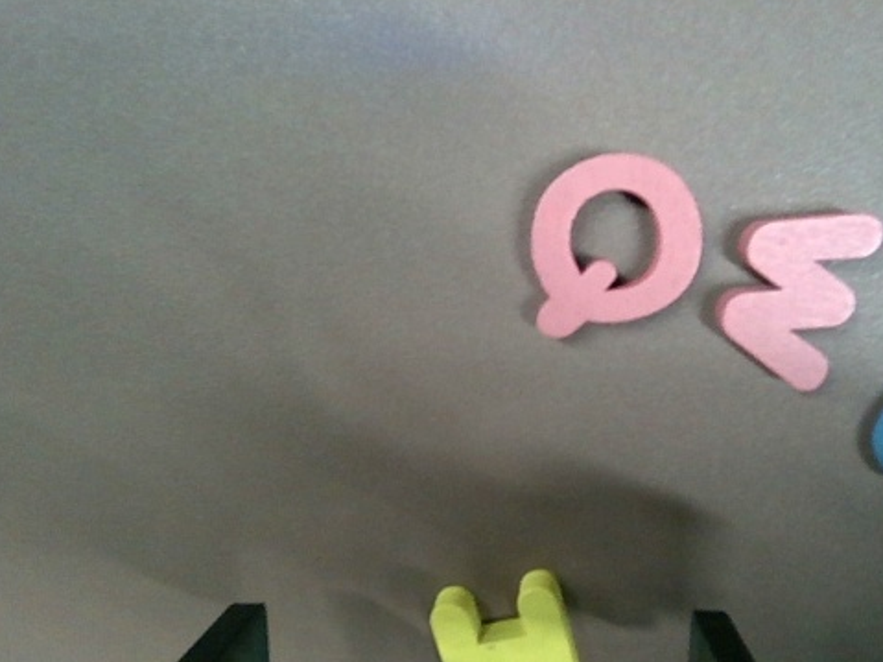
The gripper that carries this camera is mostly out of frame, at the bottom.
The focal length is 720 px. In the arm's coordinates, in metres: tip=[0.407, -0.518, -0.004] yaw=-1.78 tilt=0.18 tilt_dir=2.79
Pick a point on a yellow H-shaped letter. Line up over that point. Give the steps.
Yellow H-shaped letter: pixel (476, 651)
Going straight down, the gripper lands at: (480, 645)
Offset right in the image ≈ -0.001 m
Offset up in the image ≈ 0.000 m
Image right, in the arm's axes = (cos(yaw), sin(yaw)) = (cos(-1.78), sin(-1.78)) = (-0.208, -0.978)
Image up, in the arm's axes = (-sin(yaw), cos(yaw)) = (0.978, -0.208)
Move = offset right × image right + offset up × image up = -0.001 × (-0.208, -0.978) + 0.000 × (0.978, -0.208) = (0.000, 0.001) m
Target = tip + move = (0.407, -0.518) + (0.000, 0.001) = (0.407, -0.517) m
Length of the move = √(0.000² + 0.001²) = 0.001 m
Lined up before the move (within 0.02 m)? 0.001 < 0.02, so yes
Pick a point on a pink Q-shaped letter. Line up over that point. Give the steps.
Pink Q-shaped letter: pixel (583, 297)
Going straight down, the gripper lands at: (480, 645)
Offset right in the image ≈ 0.023 m
Offset up in the image ≈ 0.080 m
Image right, in the arm's axes = (cos(yaw), sin(yaw)) = (cos(-1.78), sin(-1.78)) = (-0.208, -0.978)
Image up, in the arm's axes = (-sin(yaw), cos(yaw)) = (0.978, -0.208)
Move = offset right × image right + offset up × image up = 0.023 × (-0.208, -0.978) + 0.080 × (0.978, -0.208) = (0.073, -0.039) m
Target = tip + move = (0.407, -0.518) + (0.073, -0.039) = (0.480, -0.557) m
Length of the move = √(0.073² + (-0.039)²) = 0.083 m
Lined up before the move (within 0.02 m)? 0.083 ≥ 0.02, so no
